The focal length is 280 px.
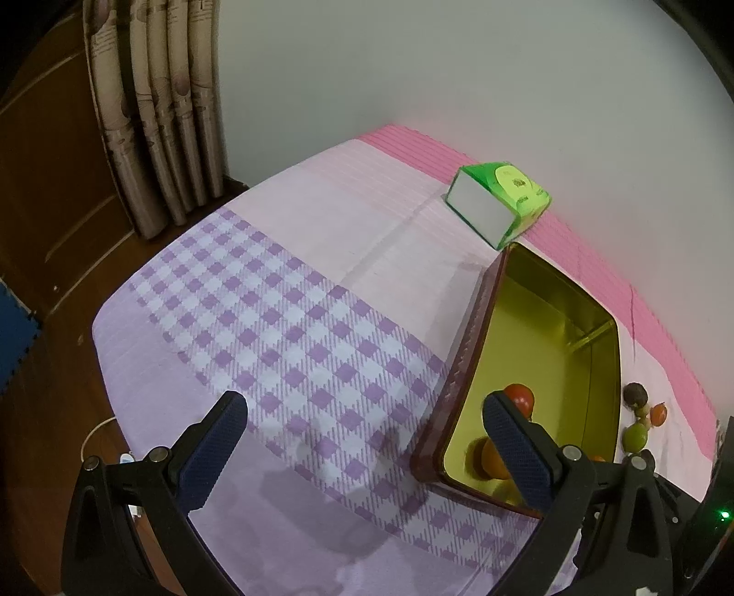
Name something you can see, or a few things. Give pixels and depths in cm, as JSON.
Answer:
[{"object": "orange", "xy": [490, 461], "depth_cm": 17.1}]

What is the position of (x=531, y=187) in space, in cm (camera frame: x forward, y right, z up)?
(30.8, 22.6, 16.8)

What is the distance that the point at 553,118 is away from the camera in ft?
0.979

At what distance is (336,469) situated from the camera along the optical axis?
0.171 meters

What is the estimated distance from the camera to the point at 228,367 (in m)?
0.193

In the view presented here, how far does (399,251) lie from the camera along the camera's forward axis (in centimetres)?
28.1

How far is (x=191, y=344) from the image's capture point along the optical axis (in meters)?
0.196

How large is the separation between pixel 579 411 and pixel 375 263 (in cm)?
26.9

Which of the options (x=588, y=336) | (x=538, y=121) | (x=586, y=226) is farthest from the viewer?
(x=586, y=226)

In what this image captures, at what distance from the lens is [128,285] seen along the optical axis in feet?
0.675

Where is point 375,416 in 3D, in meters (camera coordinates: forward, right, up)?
(0.194, 0.007, -0.075)

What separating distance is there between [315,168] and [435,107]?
28.2 centimetres

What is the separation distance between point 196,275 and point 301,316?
0.111 m

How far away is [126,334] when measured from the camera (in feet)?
0.603

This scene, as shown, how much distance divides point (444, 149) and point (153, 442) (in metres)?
0.575

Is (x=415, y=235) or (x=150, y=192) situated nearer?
(x=415, y=235)

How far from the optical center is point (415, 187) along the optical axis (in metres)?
0.351

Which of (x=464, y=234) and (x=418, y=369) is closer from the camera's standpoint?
(x=418, y=369)
